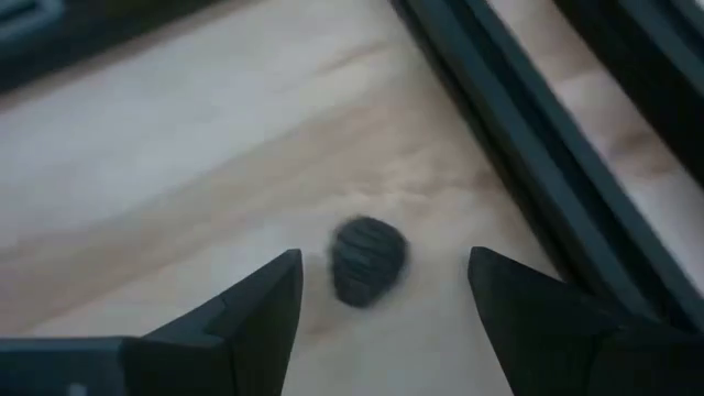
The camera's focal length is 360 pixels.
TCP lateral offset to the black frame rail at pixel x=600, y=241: Right: 56 millimeters.
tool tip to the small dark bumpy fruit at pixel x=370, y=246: 8 millimeters.
